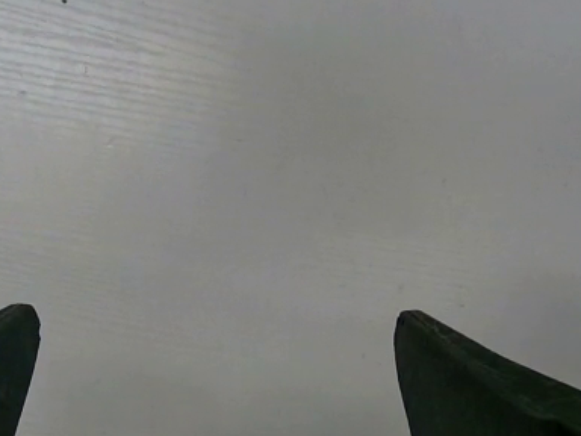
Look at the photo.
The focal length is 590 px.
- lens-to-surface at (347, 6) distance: 30.4 cm
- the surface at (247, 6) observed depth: 29.1 cm
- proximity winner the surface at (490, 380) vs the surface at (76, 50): the surface at (490, 380)
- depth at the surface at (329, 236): 29.7 cm
